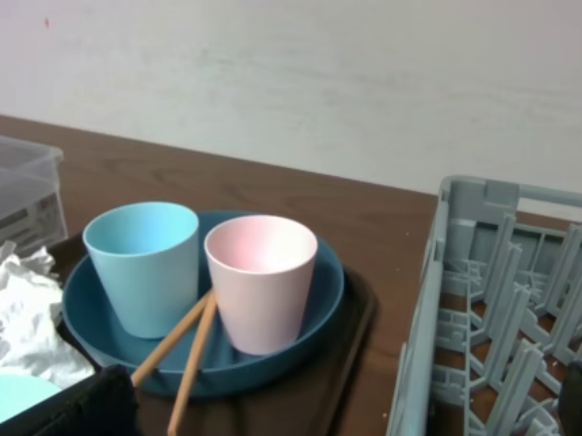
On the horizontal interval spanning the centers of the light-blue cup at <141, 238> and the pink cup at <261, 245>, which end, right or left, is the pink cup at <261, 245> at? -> right
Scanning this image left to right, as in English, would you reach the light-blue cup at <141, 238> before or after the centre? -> before
